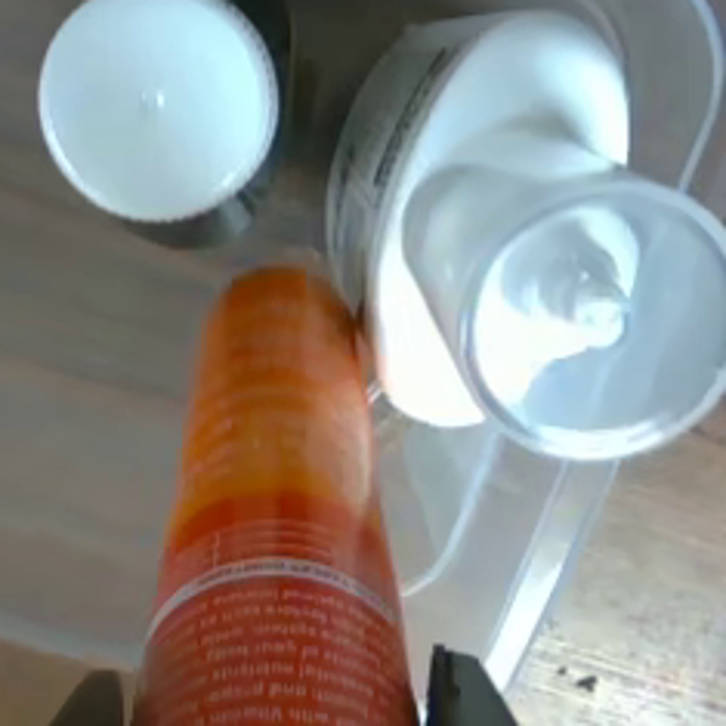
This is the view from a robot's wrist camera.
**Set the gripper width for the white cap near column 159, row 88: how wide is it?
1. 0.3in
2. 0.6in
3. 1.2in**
3

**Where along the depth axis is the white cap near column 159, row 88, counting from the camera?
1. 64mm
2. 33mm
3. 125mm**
3

